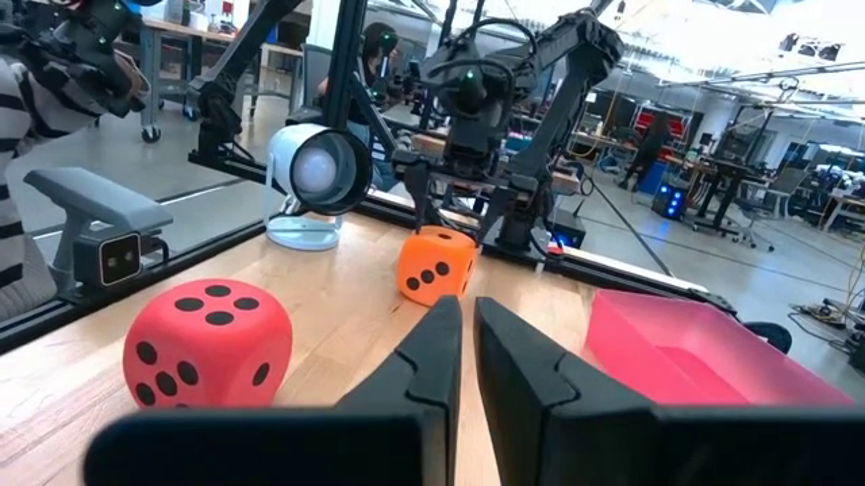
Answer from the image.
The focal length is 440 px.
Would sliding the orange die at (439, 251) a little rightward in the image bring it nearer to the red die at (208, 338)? no
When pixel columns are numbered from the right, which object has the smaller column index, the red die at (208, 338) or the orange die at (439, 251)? the orange die
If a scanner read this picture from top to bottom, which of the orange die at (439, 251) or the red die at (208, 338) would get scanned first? the orange die
